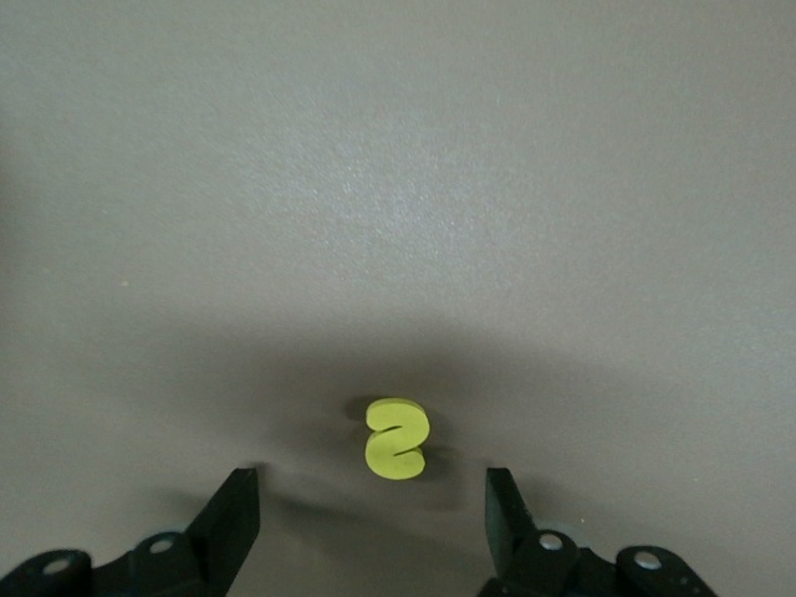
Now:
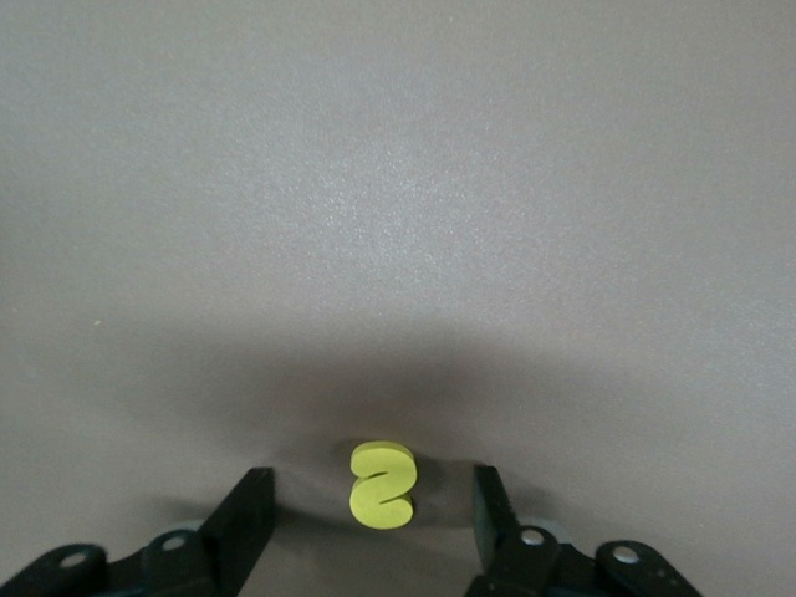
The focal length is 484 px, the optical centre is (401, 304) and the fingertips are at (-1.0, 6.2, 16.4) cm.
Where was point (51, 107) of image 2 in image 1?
[80, 75]
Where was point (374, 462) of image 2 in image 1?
[389, 416]
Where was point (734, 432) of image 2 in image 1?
[731, 421]
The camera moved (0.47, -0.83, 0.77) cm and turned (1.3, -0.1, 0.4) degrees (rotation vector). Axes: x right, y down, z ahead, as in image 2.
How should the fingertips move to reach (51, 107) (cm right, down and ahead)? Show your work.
Match in image 1: (80, 75)
Lens distortion: small
With the camera's turn undone = (80, 75) rotated by (-1.3, 0.1, -0.4) degrees = (83, 91)
Disparity in x = 83 - 51 = 32 px
Pixels from centre = 83 - 401 = -318 px
Depth = (focal length · move right - pixels from centre · move ahead) / disparity = (484 · 0.47 - (-318) · 0.77) / 32 = (227.48 - (-244.86)) / 32 = 472.34 / 32 = 14.8 cm
Right of the camera = (x - centre x) · depth / focal length = (51 - 401) · 14.8 / 484 = -10.7 cm
Down from the camera = (y - centre y) · depth / focal length = (107 - 304) · 14.8 / 484 = -6.0 cm
Offset = (right, down, depth) - fingertips = (-10.7, -6.0, 14.8) - (-1.0, 6.2, 16.4) = (-9.7, -12.2, -1.6) cm
Between the fingers? no
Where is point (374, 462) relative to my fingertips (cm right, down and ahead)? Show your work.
Match in image 1: (389, 416)
Lens distortion: small
With the camera's turn undone = (389, 416) rotated by (-1.3, 0.1, -0.4) degrees = (391, 428)
Disparity in y = 428 - 462 = -34 px
Pixels from centre = 428 - 304 = 124 px
Depth = (focal length · move down - pixels from centre · move ahead) / disparity = (484 · (-0.83) - 124 · 0.77) / (-34) = (-401.72 - 95.48) / (-34) = -497.2 / (-34) = 14.6 cm
Right of the camera = (x - centre x) · depth / focal length = (374 - 401) · 14.6 / 484 = -0.8 cm
Down from the camera = (y - centre y) · depth / focal length = (462 - 304) · 14.6 / 484 = 4.8 cm
Offset = (right, down, depth) - fingertips = (-0.8, 4.8, 14.6) - (-1.0, 6.2, 16.4) = (0.2, -1.4, -1.8) cm
Between the fingers? maybe
